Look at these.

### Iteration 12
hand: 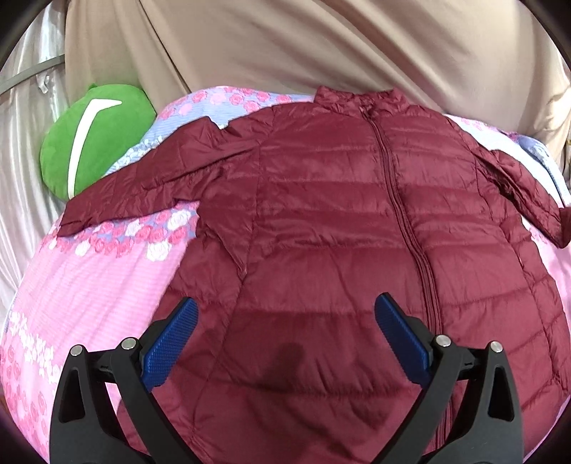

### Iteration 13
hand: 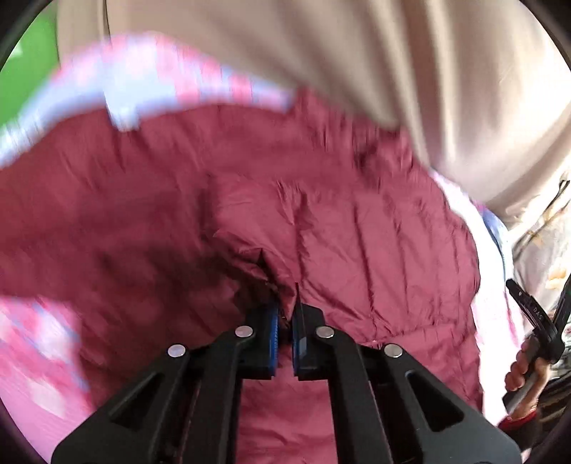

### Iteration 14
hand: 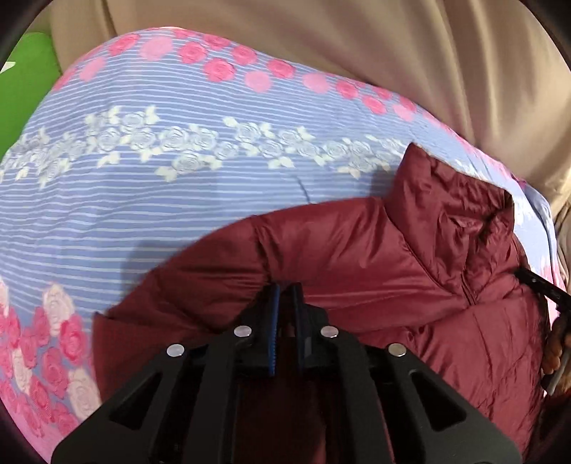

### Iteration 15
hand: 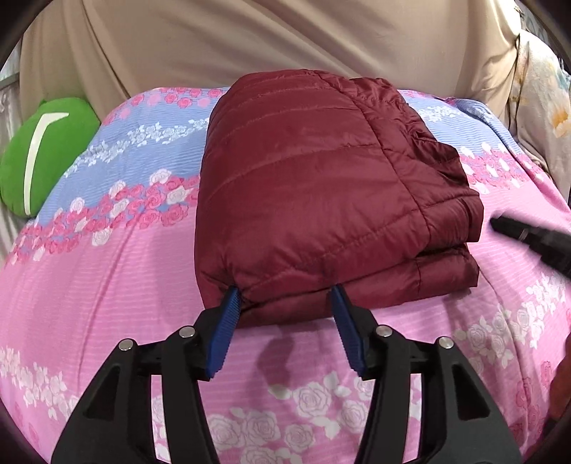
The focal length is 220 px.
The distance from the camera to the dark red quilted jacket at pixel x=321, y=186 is 4.8 inches.
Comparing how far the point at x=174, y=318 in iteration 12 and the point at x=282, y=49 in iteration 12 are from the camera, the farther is the point at x=282, y=49 in iteration 12.
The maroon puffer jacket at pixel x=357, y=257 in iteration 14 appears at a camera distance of 5.3 inches.
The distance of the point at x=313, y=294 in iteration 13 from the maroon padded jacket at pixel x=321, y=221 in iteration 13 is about 2.5 inches.
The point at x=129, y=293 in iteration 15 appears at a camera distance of 6.5 inches.
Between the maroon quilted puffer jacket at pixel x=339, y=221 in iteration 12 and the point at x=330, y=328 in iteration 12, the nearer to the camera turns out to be the point at x=330, y=328 in iteration 12.
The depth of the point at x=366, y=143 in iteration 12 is 13.1 inches.
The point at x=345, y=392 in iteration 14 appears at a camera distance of 1.9 inches.
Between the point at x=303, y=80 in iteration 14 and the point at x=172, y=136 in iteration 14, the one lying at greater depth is the point at x=303, y=80 in iteration 14.
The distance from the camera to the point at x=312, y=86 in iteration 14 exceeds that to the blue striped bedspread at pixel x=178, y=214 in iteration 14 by 3.1 inches.
